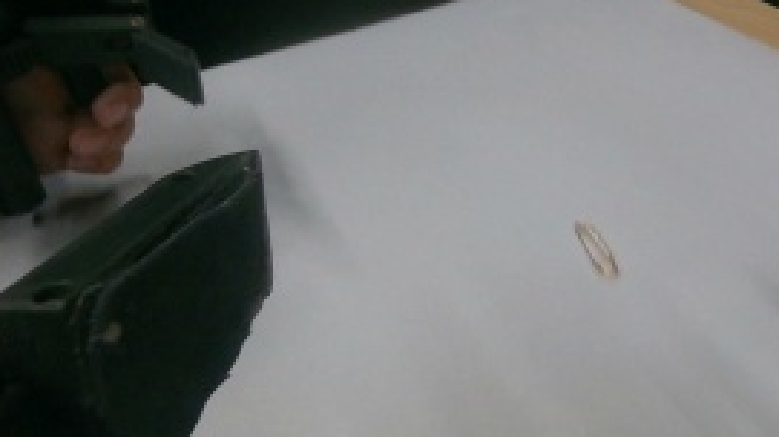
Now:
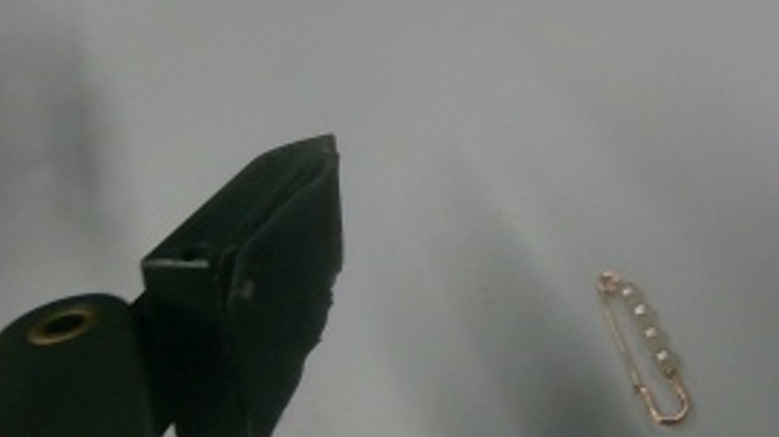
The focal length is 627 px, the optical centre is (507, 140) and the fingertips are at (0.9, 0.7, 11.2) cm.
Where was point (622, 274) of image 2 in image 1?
[590, 222]
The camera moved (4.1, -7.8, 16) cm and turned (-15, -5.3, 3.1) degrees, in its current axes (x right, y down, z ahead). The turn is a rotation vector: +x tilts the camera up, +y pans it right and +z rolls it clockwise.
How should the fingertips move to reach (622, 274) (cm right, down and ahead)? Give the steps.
In image 1: (590, 222)
Lens distortion: small
Corrected for the turn = (590, 222) rotated by (15, 5.3, -3.1) degrees = (650, 51)
Shift in y = 51 - 274 = -223 px
Pixels from centre = 51 - 140 = -89 px
Depth = (focal length · move down - pixels from centre · move ahead) / shift = (627 · (-7.8) - (-89) · 16) / (-223) = (-4890.6 - (-1424)) / (-223) = -3466.6 / (-223) = 15.5 cm
Right of the camera = (x - centre x) · depth / focal length = (622 - 507) · 15.5 / 627 = 2.8 cm
Down from the camera = (y - centre y) · depth / focal length = (274 - 140) · 15.5 / 627 = 3.3 cm
Offset = (right, down, depth) - fingertips = (2.8, 3.3, 15.5) - (0.9, 0.7, 11.2) = (1.9, 2.6, 4.3) cm
Would the fingertips close on that exact spot? no
